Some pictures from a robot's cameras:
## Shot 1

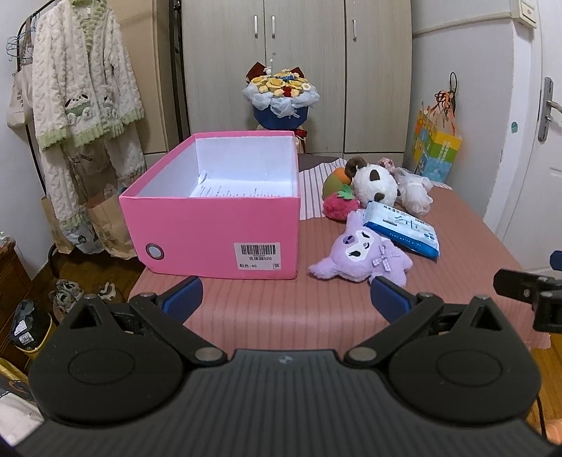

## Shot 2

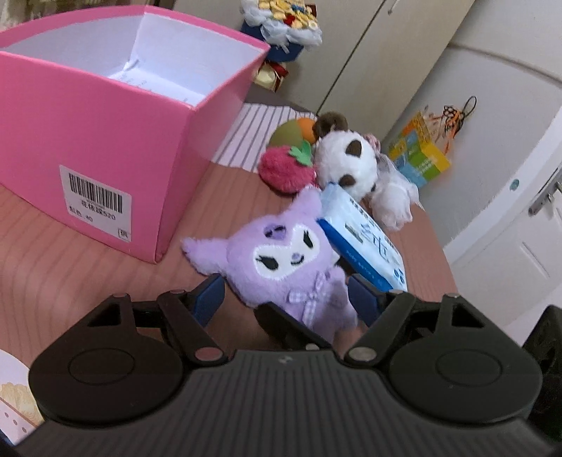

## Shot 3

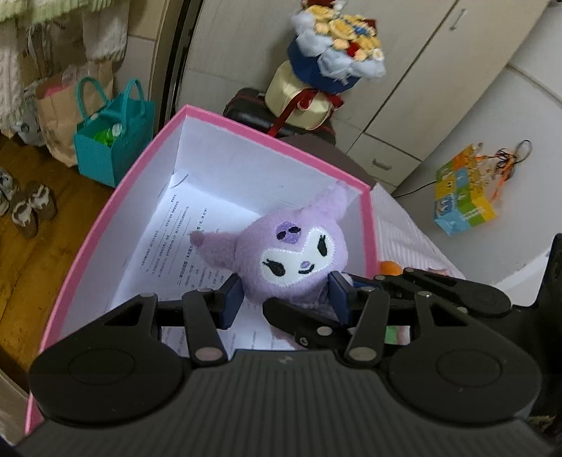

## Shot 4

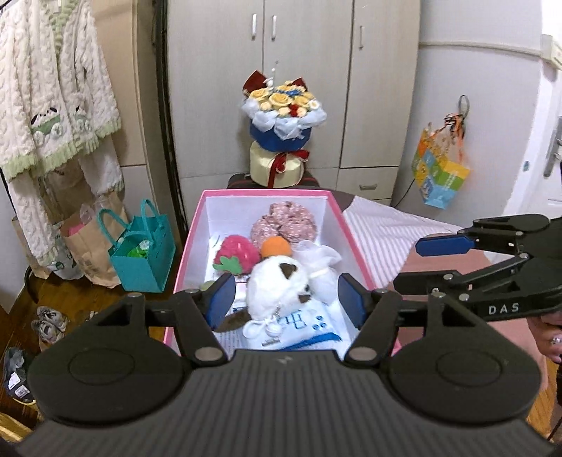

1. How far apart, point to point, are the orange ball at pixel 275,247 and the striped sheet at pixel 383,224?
about 30.5 centimetres
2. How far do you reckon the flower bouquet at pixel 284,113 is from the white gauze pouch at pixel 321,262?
about 52.3 centimetres
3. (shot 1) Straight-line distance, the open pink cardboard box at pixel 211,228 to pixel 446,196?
about 51.1 centimetres
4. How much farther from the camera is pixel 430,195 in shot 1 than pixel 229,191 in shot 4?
10.1 centimetres
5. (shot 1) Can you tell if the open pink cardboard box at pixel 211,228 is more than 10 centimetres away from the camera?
yes
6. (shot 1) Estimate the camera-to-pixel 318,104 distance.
about 108.9 centimetres
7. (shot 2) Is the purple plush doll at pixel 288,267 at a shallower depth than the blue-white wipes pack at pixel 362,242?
yes
